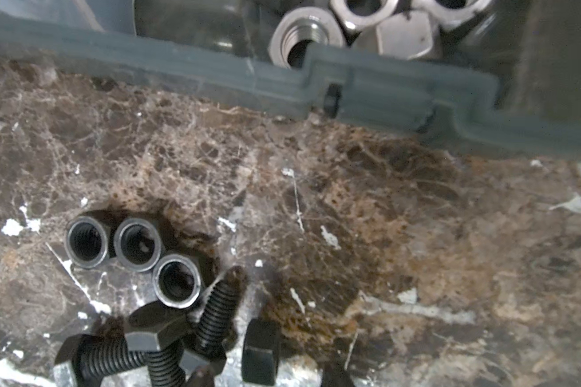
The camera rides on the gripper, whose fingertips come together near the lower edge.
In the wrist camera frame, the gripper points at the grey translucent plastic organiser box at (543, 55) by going up.
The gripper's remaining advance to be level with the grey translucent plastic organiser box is 42 millimetres.
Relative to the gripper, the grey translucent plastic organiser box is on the right.
